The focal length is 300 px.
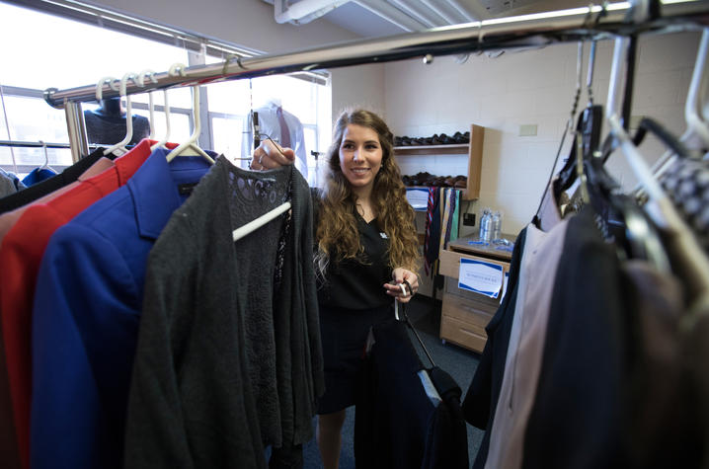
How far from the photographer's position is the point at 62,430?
0.37 meters

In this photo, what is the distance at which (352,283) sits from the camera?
120 centimetres

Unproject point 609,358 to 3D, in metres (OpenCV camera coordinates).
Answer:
(0.18, 0.09, 0.22)

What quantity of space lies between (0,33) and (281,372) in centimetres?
225

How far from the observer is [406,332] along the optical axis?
0.90 meters

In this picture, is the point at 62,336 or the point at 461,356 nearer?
the point at 62,336

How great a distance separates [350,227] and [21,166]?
6.67 ft

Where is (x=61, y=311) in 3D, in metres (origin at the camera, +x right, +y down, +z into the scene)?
(-0.36, 0.10, 0.37)

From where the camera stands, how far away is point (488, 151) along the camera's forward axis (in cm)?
286

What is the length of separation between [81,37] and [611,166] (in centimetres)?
366

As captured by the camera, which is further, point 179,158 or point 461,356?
point 461,356

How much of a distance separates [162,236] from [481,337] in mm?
2395

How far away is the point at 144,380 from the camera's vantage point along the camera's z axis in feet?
1.27

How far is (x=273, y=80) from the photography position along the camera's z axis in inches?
106

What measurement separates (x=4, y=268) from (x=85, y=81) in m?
2.06

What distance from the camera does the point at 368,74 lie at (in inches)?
129

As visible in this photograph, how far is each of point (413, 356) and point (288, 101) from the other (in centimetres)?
276

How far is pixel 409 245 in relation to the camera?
4.35ft

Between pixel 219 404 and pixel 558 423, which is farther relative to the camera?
pixel 219 404

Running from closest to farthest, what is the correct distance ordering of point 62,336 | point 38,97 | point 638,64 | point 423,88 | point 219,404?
1. point 62,336
2. point 219,404
3. point 38,97
4. point 638,64
5. point 423,88

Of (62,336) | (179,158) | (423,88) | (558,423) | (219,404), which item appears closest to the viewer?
(558,423)

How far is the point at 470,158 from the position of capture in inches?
107

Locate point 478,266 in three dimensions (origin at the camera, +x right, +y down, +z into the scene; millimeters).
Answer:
(914, 233, 2221)
